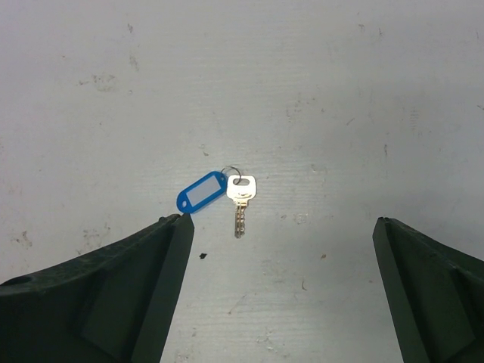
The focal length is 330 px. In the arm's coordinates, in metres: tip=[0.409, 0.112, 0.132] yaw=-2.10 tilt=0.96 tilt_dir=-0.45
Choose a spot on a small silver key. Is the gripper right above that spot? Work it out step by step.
Small silver key: pixel (240, 193)
Going straight down, the gripper lands at: (300, 215)
Error right in the image ≈ -0.051 m
Error up in the image ≈ 0.019 m
Image right, in the arm's axes = (cos(yaw), sin(yaw)) = (cos(-2.10), sin(-2.10)) = (-0.505, -0.863)
Image up, in the arm's axes = (-sin(yaw), cos(yaw)) = (0.863, -0.505)
Move = error right * image right + error up * image up = -0.051 * (-0.505, -0.863) + 0.019 * (0.863, -0.505) = (0.042, 0.034) m
Target = tip + move = (0.409, 0.112) + (0.042, 0.034) = (0.451, 0.146) m
Length of the move = sqrt(0.042^2 + 0.034^2) = 0.054 m
Lined up (within 0.02 m)? 0.054 >= 0.02, so no
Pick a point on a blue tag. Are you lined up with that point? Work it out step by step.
Blue tag: pixel (200, 193)
Going straight down, the gripper lands at: (300, 215)
Error right in the image ≈ -0.085 m
Error up in the image ≈ 0.019 m
Image right, in the arm's axes = (cos(yaw), sin(yaw)) = (cos(-2.10), sin(-2.10)) = (-0.505, -0.863)
Image up, in the arm's axes = (-sin(yaw), cos(yaw)) = (0.863, -0.505)
Move = error right * image right + error up * image up = -0.085 * (-0.505, -0.863) + 0.019 * (0.863, -0.505) = (0.059, 0.064) m
Target = tip + move = (0.409, 0.112) + (0.059, 0.064) = (0.468, 0.176) m
Length of the move = sqrt(0.059^2 + 0.064^2) = 0.087 m
Lined up (within 0.02 m)? 0.087 >= 0.02, so no
